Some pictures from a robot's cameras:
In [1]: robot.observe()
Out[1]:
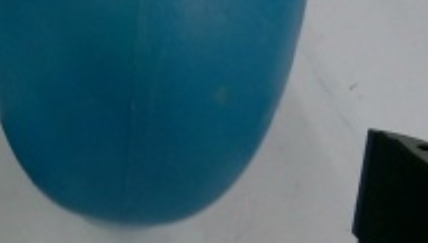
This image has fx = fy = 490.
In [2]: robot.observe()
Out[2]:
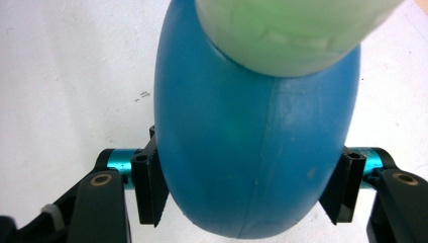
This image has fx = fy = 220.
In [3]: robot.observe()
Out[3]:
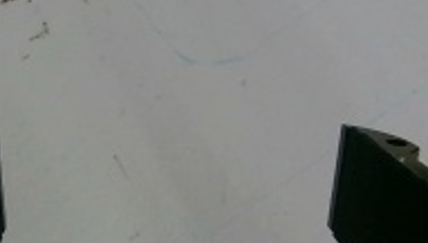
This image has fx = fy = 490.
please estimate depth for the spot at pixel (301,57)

Approximately 0.298 m

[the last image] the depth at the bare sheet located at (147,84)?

Approximately 0.286 m

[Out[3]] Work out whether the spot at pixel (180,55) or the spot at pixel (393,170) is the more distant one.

The spot at pixel (180,55)

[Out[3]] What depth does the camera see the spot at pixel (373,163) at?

Approximately 0.096 m

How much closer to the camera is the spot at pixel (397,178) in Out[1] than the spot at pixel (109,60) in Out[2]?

0.130 m

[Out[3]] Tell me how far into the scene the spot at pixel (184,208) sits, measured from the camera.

Approximately 0.269 m

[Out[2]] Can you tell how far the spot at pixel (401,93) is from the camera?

Approximately 0.235 m

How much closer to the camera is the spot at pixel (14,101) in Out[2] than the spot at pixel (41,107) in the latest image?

0.064 m

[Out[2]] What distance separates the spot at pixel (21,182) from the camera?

Approximately 0.194 m

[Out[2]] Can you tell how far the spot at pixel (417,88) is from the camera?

Approximately 0.237 m

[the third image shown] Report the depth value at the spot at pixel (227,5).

Approximately 0.303 m

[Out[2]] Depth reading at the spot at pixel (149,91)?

Approximately 0.222 m

